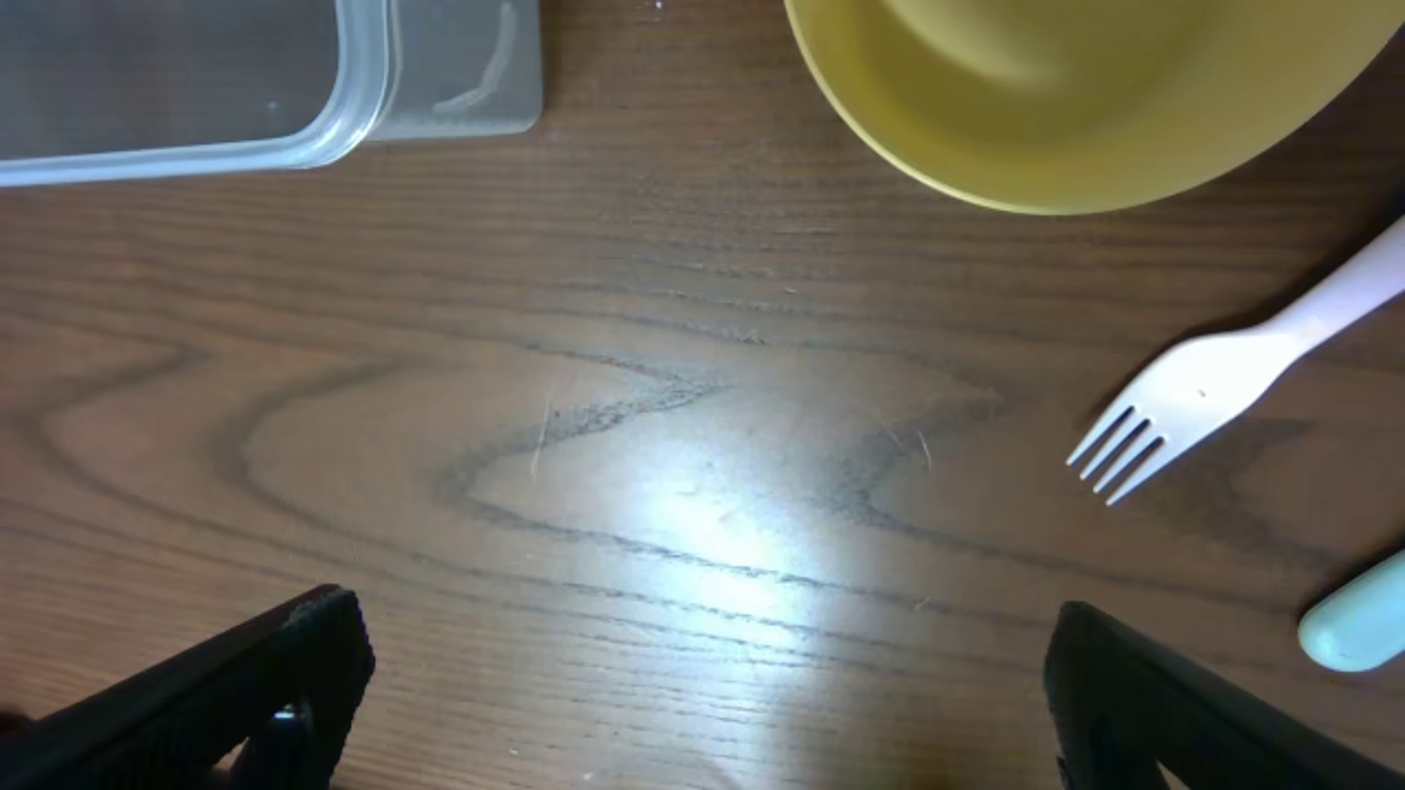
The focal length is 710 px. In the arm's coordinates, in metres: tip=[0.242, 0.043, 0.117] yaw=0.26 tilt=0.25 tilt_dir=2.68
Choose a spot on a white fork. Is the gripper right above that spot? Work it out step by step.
White fork: at (1230, 385)
Spot straight below the gripper: (779, 397)
Offset right in the image ≈ 0.120 m
Offset up in the image ≈ 0.013 m
Image right, in the arm's axes = (cos(yaw), sin(yaw)) = (cos(0.26), sin(0.26)) = (0.966, 0.257)
Image up, in the arm's axes = (-sin(yaw), cos(yaw)) = (-0.257, 0.966)
Move = offset right × image right + offset up × image up = 0.120 × (0.966, 0.257) + 0.013 × (-0.257, 0.966) = (0.113, 0.043) m
Goal = tip + move = (0.242, 0.043) + (0.113, 0.043) = (0.355, 0.086) m
Distance to move = √(0.113² + 0.043²) = 0.121 m
Lined up (within 0.02 m)? 0.121 ≥ 0.02, so no
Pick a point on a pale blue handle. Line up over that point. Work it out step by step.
Pale blue handle: at (1351, 615)
Spot straight below the gripper: (779, 397)
Offset right in the image ≈ 0.160 m
Offset up in the image ≈ -0.051 m
Image right, in the arm's axes = (cos(yaw), sin(yaw)) = (cos(0.26), sin(0.26)) = (0.966, 0.257)
Image up, in the arm's axes = (-sin(yaw), cos(yaw)) = (-0.257, 0.966)
Move = offset right × image right + offset up × image up = 0.160 × (0.966, 0.257) + (-0.051) × (-0.257, 0.966) = (0.168, -0.008) m
Goal = tip + move = (0.242, 0.043) + (0.168, -0.008) = (0.410, 0.035) m
Distance to move = √(0.168² + (-0.008)²) = 0.168 m
Lined up before moving (within 0.02 m)? 0.168 ≥ 0.02, so no
